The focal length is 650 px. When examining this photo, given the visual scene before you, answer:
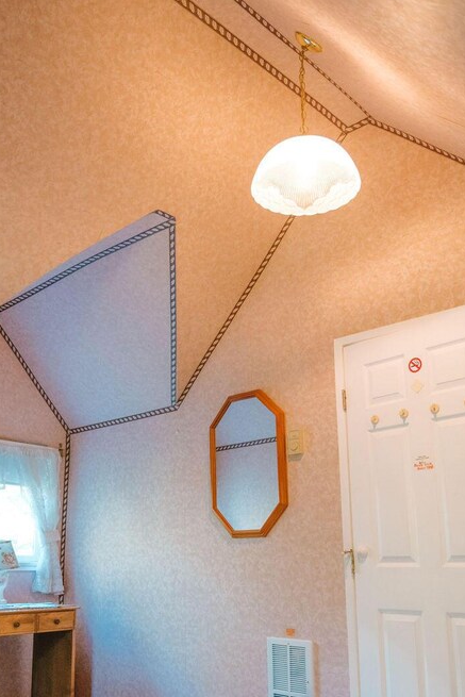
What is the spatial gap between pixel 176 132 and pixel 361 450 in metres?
1.73

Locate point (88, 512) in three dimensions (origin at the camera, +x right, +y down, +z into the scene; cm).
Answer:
(-103, 118, 459)

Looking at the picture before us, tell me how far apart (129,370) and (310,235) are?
145cm

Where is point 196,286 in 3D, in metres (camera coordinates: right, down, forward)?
(-0.21, -0.35, 3.79)

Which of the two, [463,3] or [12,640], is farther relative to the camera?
[12,640]

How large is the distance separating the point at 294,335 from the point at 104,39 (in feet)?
5.76

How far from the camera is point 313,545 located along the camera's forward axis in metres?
3.28

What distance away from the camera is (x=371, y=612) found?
9.79 ft

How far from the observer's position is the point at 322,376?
3.48 meters

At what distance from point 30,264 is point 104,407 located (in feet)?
5.49

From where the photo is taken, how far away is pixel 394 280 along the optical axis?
3307 mm

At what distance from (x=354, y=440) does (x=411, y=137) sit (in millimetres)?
1471

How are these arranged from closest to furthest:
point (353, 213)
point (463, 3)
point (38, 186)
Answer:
1. point (463, 3)
2. point (38, 186)
3. point (353, 213)

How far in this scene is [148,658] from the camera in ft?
12.8

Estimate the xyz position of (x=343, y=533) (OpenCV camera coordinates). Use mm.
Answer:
(543, 911, 3179)

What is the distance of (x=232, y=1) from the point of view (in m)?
2.56

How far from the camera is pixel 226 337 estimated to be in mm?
3998

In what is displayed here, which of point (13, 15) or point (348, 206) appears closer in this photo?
point (13, 15)

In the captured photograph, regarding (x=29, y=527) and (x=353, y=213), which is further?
(x=29, y=527)

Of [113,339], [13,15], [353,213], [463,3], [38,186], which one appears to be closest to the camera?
[463,3]

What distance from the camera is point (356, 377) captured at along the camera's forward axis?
131 inches

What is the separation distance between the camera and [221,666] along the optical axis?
11.5 ft

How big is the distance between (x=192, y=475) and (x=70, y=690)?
1.52 metres
